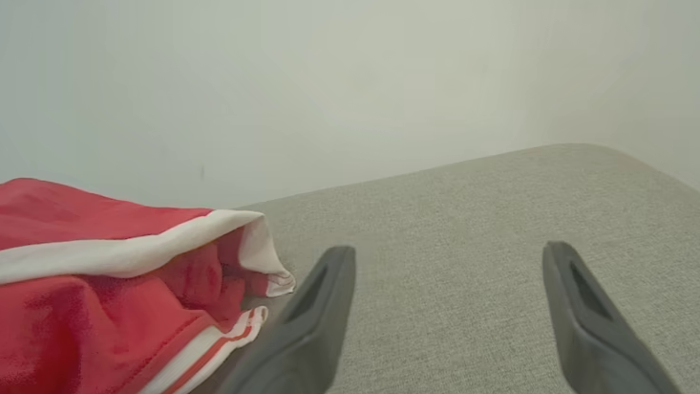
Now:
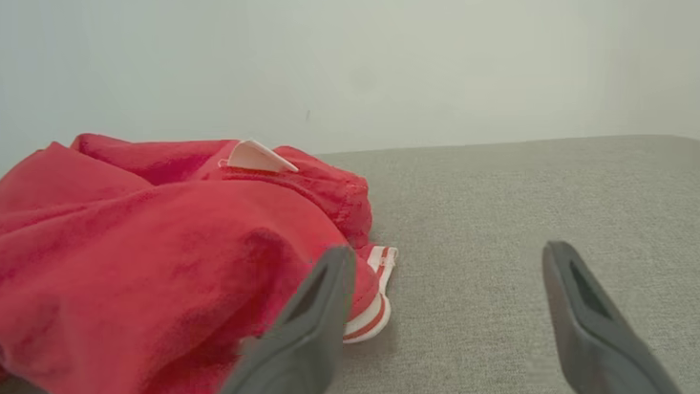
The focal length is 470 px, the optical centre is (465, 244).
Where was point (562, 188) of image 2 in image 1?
[454, 217]
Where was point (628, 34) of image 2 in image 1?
[513, 51]
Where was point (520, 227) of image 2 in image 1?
[409, 266]
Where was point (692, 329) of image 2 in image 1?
hidden
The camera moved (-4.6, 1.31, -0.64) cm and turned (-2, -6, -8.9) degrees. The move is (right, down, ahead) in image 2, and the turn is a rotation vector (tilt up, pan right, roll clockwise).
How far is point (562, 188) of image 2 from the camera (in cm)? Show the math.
Match in image 1: (454, 217)
Lens distortion: small
Without the rotation = (454, 217) rotated by (2, 6, 8.9) degrees = (509, 203)
Disparity in x = 509 - 562 = -53 px
Pixels from centre = 509 - 465 = 44 px
Depth = (focal length · move right - pixels from centre · move ahead) / disparity = (470 · (-4.6) - 44 · (-0.64)) / (-53) = (-2162 - (-28.16)) / (-53) = -2133.84 / (-53) = 40.3 cm
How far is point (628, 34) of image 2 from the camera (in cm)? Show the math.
Match in image 1: (513, 51)
Lens distortion: small
Without the rotation = (513, 51) rotated by (2, 6, 8.9) degrees = (596, 42)
Disparity in x = 596 - 628 = -32 px
Pixels from centre = 596 - 465 = 131 px
Depth = (focal length · move right - pixels from centre · move ahead) / disparity = (470 · (-4.6) - 131 · (-0.64)) / (-32) = (-2162 - (-83.84)) / (-32) = -2078.16 / (-32) = 64.9 cm
